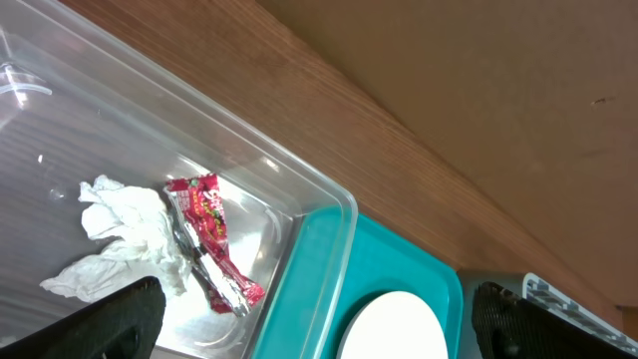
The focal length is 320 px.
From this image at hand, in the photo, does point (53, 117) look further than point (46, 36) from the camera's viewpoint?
Yes

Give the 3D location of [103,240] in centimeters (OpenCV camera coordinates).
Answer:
(-18.0, 5.0, 26.6)

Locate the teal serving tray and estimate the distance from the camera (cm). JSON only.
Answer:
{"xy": [389, 260], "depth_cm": 44.3}

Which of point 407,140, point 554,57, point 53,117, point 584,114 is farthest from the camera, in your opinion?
point 407,140

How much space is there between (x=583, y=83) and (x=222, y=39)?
416 mm

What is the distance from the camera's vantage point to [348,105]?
1.543 feet

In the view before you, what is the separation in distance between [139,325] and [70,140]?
26.1 centimetres

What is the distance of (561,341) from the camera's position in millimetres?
63

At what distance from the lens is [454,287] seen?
492 mm

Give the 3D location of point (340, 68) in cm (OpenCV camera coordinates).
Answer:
(3.0, -16.3, 46.9)

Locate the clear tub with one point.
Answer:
[300, 184]

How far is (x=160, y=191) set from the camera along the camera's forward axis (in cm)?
29.9

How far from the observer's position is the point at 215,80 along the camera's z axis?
1.201 ft

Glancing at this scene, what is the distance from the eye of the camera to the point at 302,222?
1.198ft

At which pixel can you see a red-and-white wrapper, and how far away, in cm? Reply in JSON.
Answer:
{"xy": [211, 239], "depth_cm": 28.4}

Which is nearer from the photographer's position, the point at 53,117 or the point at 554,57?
the point at 53,117

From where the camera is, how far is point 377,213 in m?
0.457

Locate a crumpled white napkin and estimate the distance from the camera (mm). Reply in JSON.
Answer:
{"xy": [125, 234], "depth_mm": 267}

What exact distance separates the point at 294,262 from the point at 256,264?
0.040 meters

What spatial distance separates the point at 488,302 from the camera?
0.088 metres

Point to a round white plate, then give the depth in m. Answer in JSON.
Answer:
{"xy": [391, 329], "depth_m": 0.415}

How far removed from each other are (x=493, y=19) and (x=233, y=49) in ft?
0.955
